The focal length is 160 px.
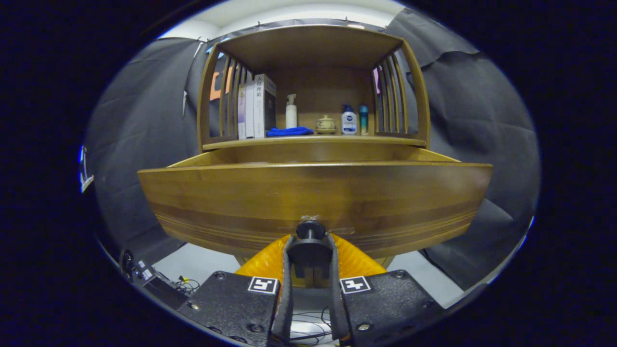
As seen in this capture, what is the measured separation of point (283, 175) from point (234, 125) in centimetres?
45.6

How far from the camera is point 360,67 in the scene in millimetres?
491

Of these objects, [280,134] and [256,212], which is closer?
[256,212]

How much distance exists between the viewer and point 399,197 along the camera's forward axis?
5.52 inches

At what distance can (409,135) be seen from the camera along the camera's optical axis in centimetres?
34.2

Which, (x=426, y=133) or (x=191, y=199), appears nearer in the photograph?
(x=191, y=199)

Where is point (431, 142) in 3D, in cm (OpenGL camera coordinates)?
(70.9, 22.9, -70.6)

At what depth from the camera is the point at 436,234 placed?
15.5 cm

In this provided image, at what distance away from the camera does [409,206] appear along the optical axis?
144 millimetres

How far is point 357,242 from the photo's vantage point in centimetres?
15.5

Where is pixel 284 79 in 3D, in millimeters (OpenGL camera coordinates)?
(-127, 492, -548)

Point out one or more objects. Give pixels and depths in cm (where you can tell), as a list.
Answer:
- white pump bottle [290, 112]: 56.0 cm
- slatted wooden hutch [313, 46]
- desk [316, 140]: 30.2 cm
- small dark knob [310, 228]
- slim teal bottle [363, 119]: 58.6 cm
- folded blue cloth [288, 131]: 49.3 cm

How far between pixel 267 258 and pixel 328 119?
55.1 cm

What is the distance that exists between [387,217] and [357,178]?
6.4 centimetres

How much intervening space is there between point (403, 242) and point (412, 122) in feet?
2.934

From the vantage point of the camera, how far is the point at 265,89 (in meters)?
0.441

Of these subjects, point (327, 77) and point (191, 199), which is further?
point (327, 77)

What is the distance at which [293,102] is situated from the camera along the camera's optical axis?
56.7 cm
